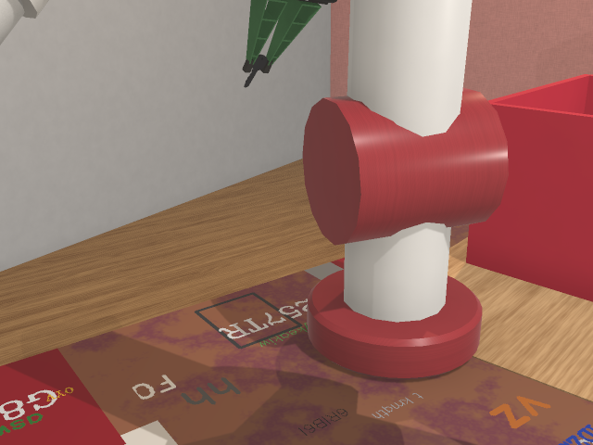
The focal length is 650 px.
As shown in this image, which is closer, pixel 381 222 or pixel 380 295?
pixel 381 222

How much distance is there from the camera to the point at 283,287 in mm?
646

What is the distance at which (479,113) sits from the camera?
47.4cm

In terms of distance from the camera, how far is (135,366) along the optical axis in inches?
20.35

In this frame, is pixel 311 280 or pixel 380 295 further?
pixel 311 280

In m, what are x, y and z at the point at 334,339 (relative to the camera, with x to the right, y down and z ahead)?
(0.029, 0.090, 0.503)

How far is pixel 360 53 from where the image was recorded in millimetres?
451

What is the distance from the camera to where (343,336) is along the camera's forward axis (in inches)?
19.48

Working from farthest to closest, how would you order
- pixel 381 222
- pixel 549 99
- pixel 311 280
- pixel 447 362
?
1. pixel 549 99
2. pixel 311 280
3. pixel 447 362
4. pixel 381 222

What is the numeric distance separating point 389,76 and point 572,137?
231 millimetres

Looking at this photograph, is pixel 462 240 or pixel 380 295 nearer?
pixel 380 295

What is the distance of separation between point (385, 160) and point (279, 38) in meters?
0.418

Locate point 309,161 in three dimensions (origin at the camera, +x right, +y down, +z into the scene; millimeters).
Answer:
(10, -49, 522)

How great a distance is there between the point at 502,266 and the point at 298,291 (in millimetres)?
211

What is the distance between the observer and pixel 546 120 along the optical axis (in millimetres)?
593

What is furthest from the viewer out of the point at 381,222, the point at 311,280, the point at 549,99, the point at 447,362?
the point at 549,99

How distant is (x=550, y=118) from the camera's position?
1.935 ft

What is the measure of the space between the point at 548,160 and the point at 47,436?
476mm

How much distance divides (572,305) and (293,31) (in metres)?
0.459

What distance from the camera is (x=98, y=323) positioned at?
2.477m

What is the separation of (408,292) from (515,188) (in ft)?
0.668

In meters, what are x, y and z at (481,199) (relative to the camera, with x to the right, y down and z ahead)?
(0.136, -0.017, 0.480)

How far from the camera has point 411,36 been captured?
428 millimetres
